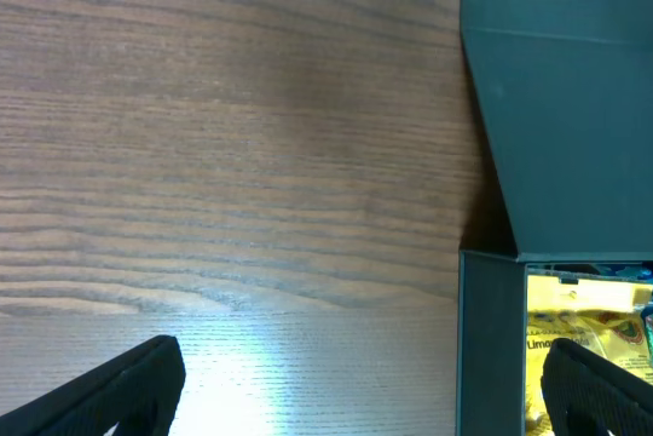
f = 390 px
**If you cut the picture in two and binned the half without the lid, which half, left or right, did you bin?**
left

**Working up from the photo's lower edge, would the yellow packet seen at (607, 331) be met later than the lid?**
no

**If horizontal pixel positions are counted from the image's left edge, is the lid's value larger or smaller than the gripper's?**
larger

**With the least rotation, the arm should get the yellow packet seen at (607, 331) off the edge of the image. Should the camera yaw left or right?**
left

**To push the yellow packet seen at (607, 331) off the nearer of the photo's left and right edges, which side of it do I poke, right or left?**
left

